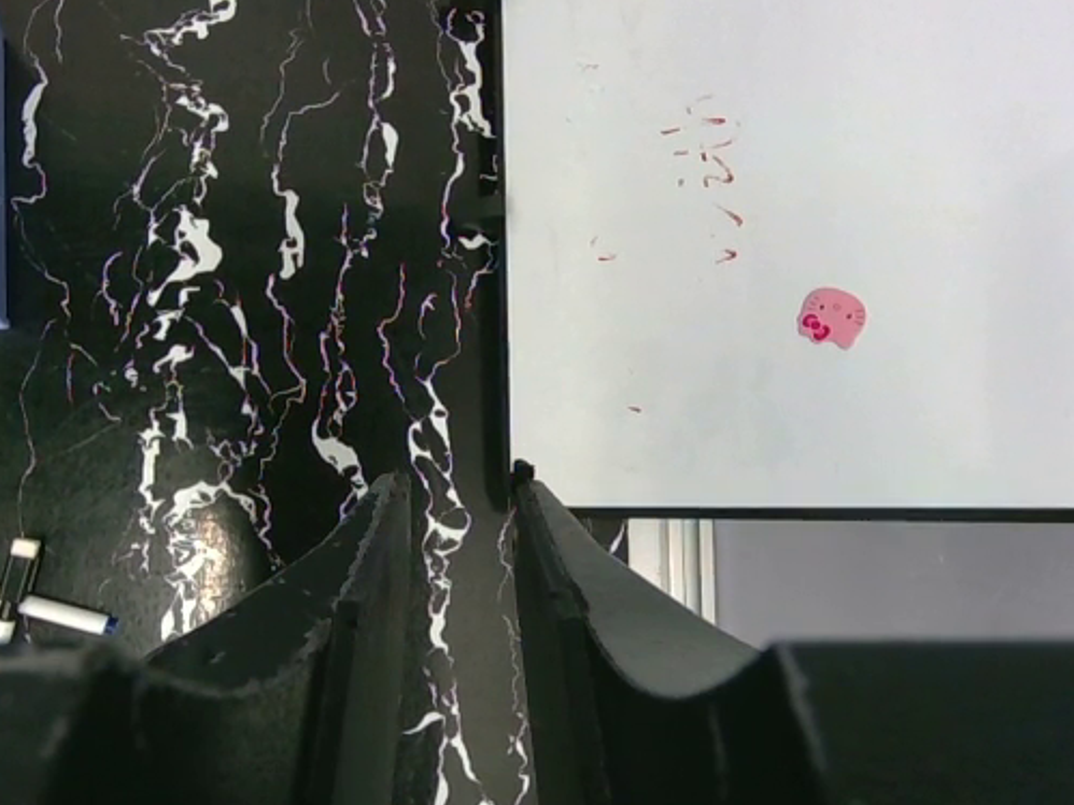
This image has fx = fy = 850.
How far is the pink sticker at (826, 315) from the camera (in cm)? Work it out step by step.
True span ≈ 2.7 cm
Edge pixels: (801, 307), (862, 328)
Span in the image = sqrt((862 - 801)^2 + (328 - 307)^2) = 65 px
Distance = focal length * true span / span in the image = 850 * 2.7 / 65 = 35.3 cm
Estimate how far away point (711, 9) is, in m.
0.424
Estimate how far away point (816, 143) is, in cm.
38.4
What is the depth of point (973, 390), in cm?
33.5
